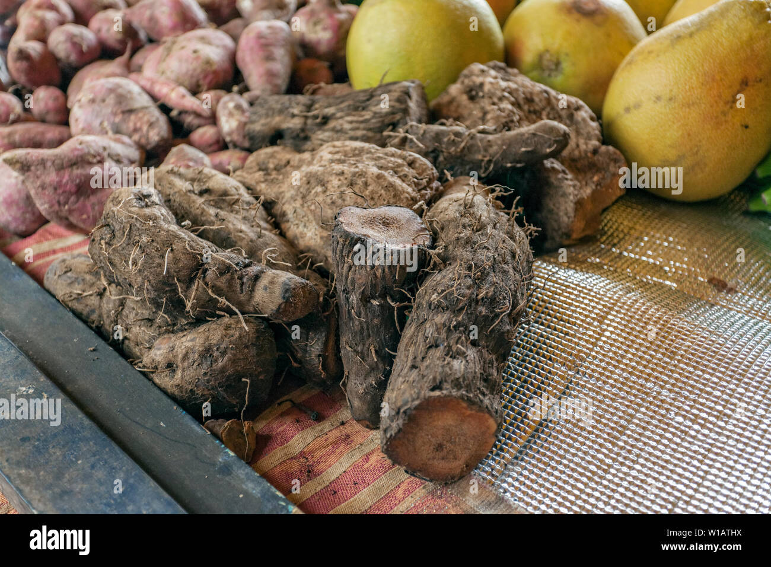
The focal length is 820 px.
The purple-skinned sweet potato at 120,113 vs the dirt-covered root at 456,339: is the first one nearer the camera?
no
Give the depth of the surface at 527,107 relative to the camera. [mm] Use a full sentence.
The range from the camera to the surface at 527,107 is 821 millimetres.
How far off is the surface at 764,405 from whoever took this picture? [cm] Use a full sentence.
Seen from the camera, the surface at 764,405 lies at a depth of 61 centimetres.
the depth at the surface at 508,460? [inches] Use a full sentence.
The surface at 508,460 sits 23 inches from the camera.
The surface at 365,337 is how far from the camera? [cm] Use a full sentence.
From where the picture was taken, the surface at 365,337 is about 61 centimetres away.
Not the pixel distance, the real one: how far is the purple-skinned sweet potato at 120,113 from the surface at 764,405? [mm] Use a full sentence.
The surface at 764,405 lies at a distance from the purple-skinned sweet potato at 120,113 of about 719 millimetres.
